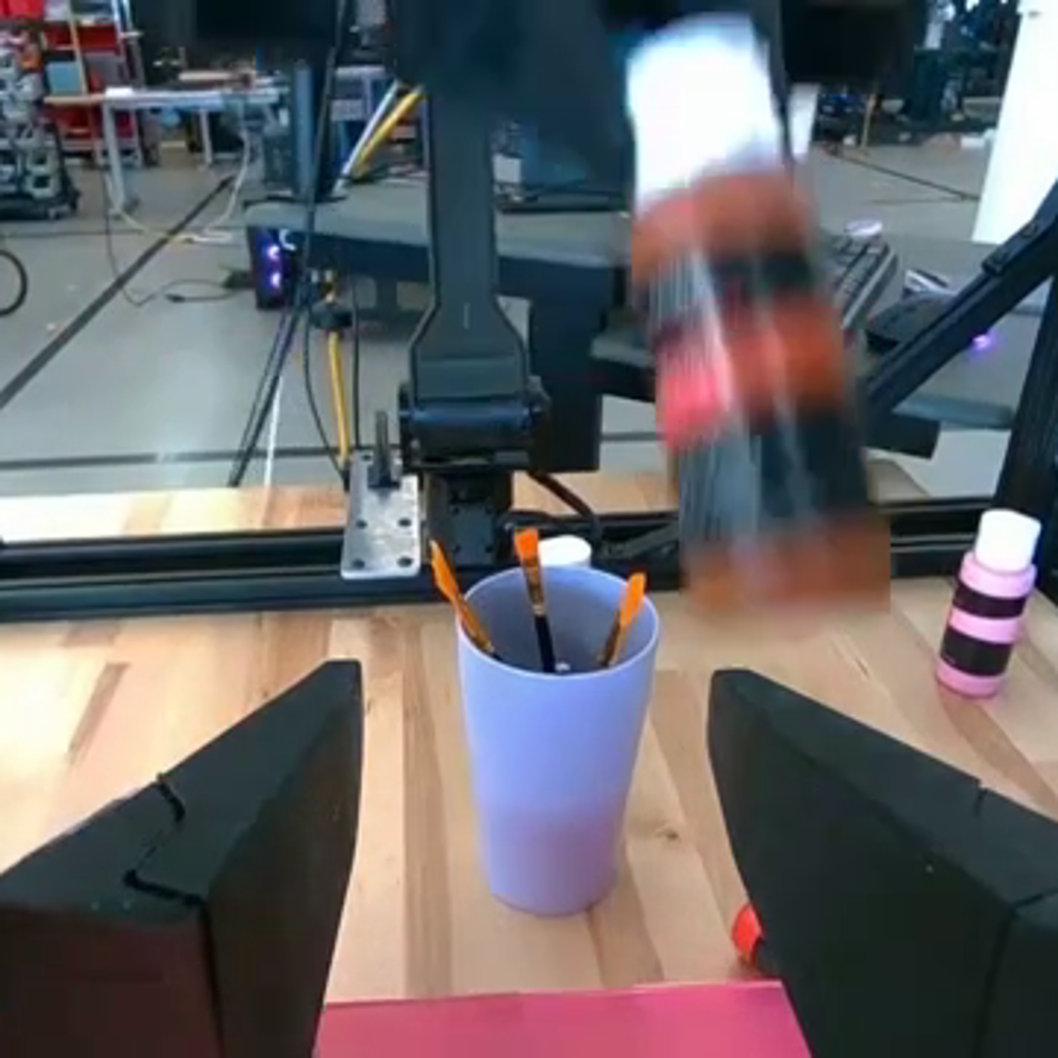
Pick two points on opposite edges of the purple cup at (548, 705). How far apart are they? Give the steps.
True size ≈ 14.3 cm
Opposite edges: (522, 909), (567, 568)
Apparent size = √((567 − 522)² + (909 − 568)²) = 344 px
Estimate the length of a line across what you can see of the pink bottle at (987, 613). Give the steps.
True size ≈ 10.2 cm
Opposite edges: (966, 696), (1014, 514)
Apparent size = √((1014 − 966)² + (696 − 514)²) = 188 px
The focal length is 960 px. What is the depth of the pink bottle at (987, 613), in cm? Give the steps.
Distance from the camera = focal length × true size / apparent size = 960 × 10.2 / 188 = 52.1 cm
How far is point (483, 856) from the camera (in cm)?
40.8
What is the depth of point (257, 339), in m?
3.817
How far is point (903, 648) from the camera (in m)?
0.550
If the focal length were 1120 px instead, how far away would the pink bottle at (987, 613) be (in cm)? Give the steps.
Distance from the camera = focal length × true size / apparent size = 1120 × 10.2 / 188 = 60.8 cm
